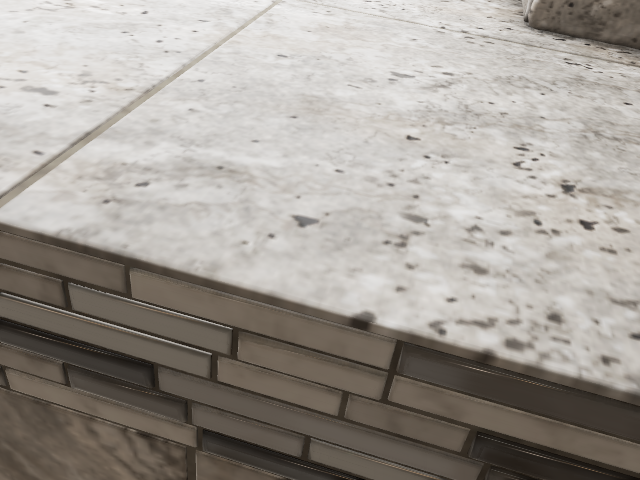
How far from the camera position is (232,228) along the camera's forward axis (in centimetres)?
20.5

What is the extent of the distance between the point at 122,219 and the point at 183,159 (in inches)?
1.86

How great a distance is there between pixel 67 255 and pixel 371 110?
17.0cm

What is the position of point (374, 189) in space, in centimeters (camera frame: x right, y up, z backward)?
(2.2, 2.1, -23.8)

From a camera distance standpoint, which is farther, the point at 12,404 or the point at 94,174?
the point at 12,404

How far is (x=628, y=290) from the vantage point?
20.3 centimetres

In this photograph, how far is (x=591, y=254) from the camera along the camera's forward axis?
8.60 inches

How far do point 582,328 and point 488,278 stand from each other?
3.3 cm

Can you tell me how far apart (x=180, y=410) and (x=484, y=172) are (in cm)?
16.4

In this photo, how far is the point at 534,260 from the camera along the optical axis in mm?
211

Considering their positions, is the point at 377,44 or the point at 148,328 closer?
the point at 148,328

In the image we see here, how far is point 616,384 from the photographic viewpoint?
167mm

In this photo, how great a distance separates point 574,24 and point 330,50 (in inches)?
8.52

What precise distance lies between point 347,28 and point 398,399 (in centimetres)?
29.8

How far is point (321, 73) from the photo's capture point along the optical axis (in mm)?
334

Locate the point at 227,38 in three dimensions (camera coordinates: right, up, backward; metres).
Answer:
(-0.059, 0.127, -0.366)

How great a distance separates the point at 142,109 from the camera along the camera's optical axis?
0.271 m

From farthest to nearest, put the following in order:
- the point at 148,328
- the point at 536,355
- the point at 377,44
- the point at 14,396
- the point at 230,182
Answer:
the point at 377,44, the point at 14,396, the point at 230,182, the point at 148,328, the point at 536,355

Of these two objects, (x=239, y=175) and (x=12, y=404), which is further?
(x=12, y=404)

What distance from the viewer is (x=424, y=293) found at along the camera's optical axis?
0.189m

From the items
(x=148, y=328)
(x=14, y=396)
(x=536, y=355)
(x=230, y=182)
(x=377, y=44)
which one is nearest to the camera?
(x=536, y=355)

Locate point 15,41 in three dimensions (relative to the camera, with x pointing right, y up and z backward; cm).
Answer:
(-16.8, 10.9, -31.9)

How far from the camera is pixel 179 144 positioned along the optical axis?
0.249 m
